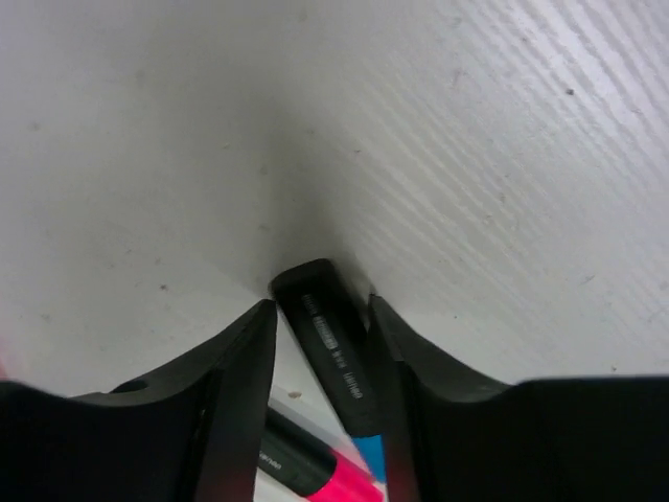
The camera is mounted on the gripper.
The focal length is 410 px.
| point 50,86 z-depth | 4.7 inches |
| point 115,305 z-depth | 6.2 inches |
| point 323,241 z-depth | 5.4 inches |
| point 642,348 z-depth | 5.9 inches |
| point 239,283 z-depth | 5.8 inches |
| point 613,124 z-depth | 4.4 inches |
